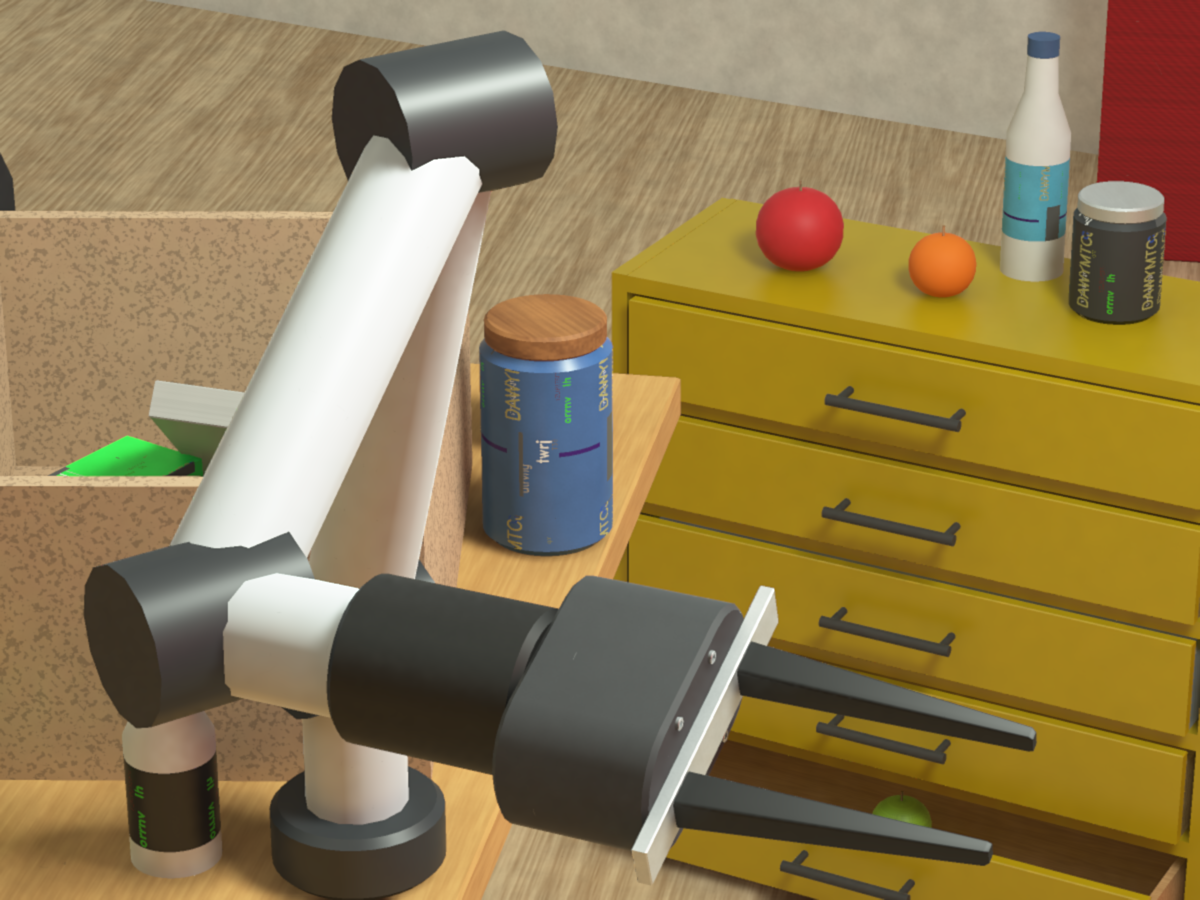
Q1. The bottle at 173,797 vs the jar at 546,424: is the first one nearer the camera? Answer yes or no.
A1. yes

Q2. is point 933,331 behind point 399,677 depth-wise
Answer yes or no.
A2. yes

Q3. I want to know how far point 482,692 is from the camera. Measure in m. No need to be exact. Leave out the unit.
A3. 1.2

Q4. I want to know how far point 178,821 is from the camera. Measure in m. No need to be exact. Leave out the unit.
A4. 1.6

Q5. Identify whichever of point 485,345 and point 1036,57 lies farther from the camera.
A5. point 1036,57

Q6. What's the camera depth reading for point 727,752 (m)? No need to be exact. Leave out the unit.
A6. 3.4

Q7. Measure the bottle at 173,797 to the jar at 546,424, straight line. Measure in m. No need to be exact. Leave out the unit.
A7. 0.4

